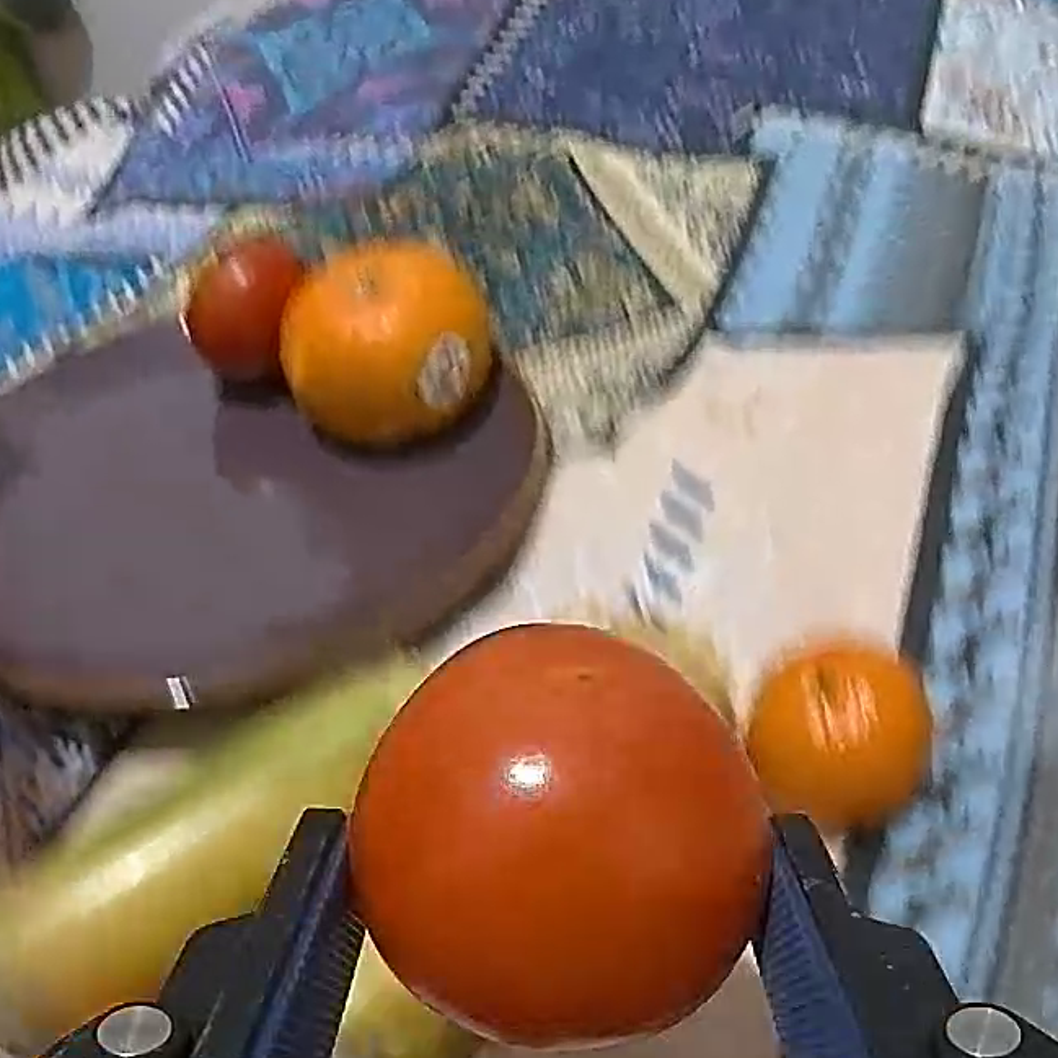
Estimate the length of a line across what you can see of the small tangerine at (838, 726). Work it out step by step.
Actual span: about 3.8 cm
Endpoints: (823, 638), (856, 831)
Apparent span = sqrt((856 - 823)^2 + (831 - 638)^2) = 196 px
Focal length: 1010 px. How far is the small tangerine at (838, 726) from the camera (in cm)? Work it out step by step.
Depth = focal length * actual span / apparent span = 1010 * 3.8 / 196 = 19.6 cm
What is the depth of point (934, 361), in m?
0.267
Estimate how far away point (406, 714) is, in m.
0.110
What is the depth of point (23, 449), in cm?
29.9
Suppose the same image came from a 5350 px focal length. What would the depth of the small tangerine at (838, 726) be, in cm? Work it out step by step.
Depth = focal length * actual span / apparent span = 5350 * 3.8 / 196 = 103.7 cm
